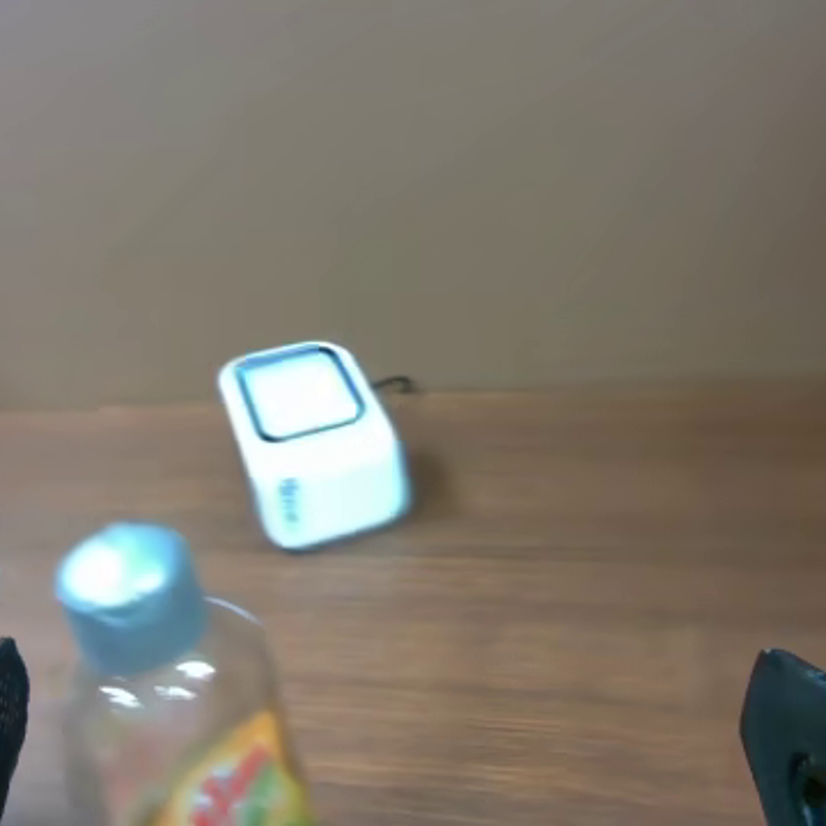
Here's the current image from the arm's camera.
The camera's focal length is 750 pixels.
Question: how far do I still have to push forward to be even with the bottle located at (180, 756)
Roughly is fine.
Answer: 6 centimetres

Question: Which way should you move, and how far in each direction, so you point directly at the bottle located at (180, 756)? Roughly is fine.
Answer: 5 centimetres to the left and 8 centimetres down

